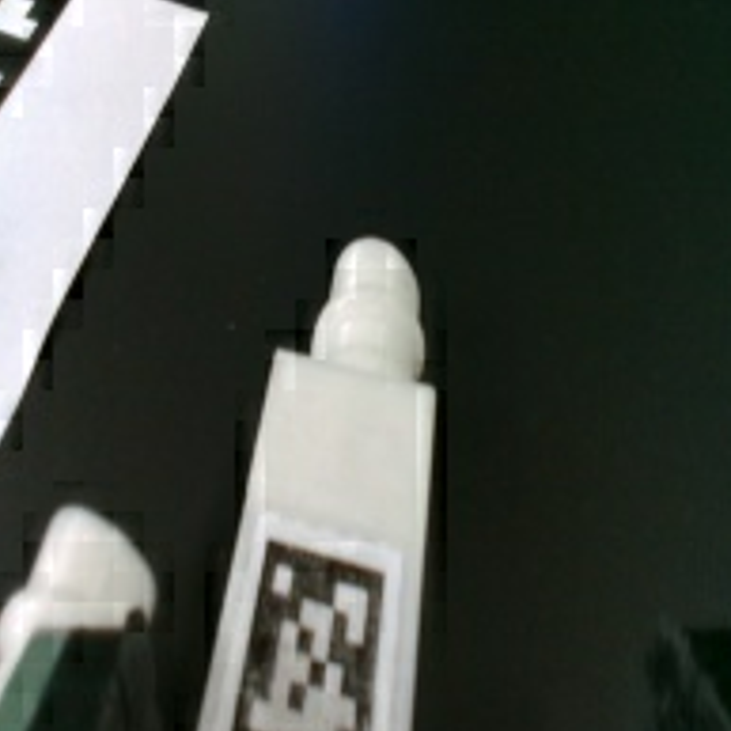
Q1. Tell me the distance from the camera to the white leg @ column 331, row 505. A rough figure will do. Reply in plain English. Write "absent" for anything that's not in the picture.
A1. Estimated at 10 cm.

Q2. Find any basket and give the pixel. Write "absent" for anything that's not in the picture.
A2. absent

